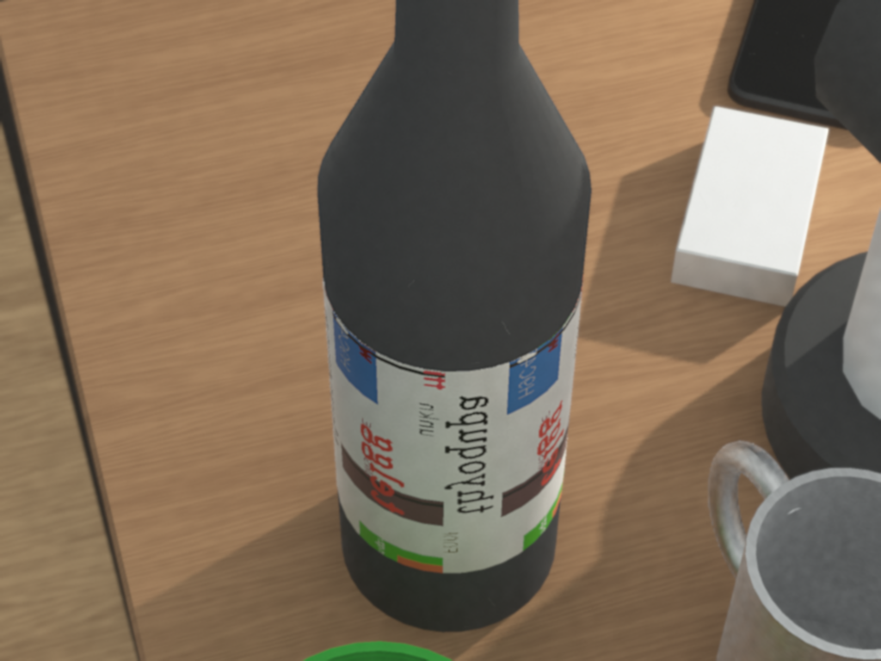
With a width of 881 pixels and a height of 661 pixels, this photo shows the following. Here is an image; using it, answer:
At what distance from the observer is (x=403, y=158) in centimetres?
49.1

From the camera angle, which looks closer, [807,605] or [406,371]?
[406,371]

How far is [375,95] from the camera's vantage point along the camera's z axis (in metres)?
0.496

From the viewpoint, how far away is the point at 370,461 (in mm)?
587

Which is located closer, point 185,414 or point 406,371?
point 406,371

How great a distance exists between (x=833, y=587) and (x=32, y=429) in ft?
4.279

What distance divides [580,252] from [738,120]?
0.265 m

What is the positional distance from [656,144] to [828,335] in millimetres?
140

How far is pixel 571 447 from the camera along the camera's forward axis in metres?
0.700

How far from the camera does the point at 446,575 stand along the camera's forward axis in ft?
2.044

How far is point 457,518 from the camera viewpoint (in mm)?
595

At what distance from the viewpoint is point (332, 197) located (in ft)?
1.694

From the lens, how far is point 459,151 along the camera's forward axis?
486 millimetres

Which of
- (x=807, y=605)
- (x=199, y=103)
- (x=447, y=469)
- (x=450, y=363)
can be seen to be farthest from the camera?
(x=199, y=103)

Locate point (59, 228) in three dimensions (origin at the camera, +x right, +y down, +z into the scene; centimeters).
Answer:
(-15.2, -4.1, 76.3)

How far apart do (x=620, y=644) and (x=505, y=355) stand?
160mm

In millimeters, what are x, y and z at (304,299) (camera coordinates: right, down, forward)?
(-52, -12, 741)
